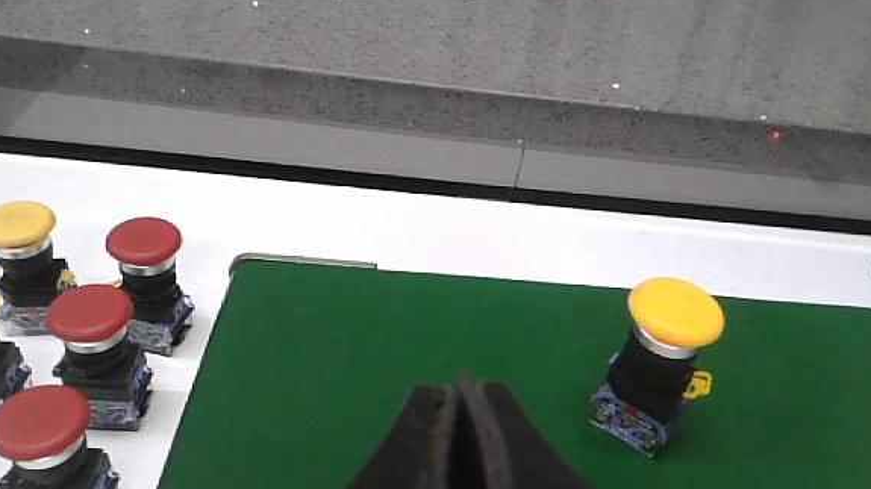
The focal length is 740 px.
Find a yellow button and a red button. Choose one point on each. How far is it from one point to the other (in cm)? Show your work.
Yellow button: at (679, 314), depth: about 30.3 cm
Red button: at (43, 420), depth: about 31.0 cm
Offset across the image: about 26.5 cm
Depth offset = 31.0 - 30.3 = 0.7 cm
Straight-line distance = sqrt(offset across the image^2 + depth offset^2) = sqrt(26.5^2 + 0.7^2) = 26.5 cm
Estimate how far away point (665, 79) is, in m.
0.592
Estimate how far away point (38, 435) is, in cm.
30.4
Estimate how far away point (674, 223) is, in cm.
60.8
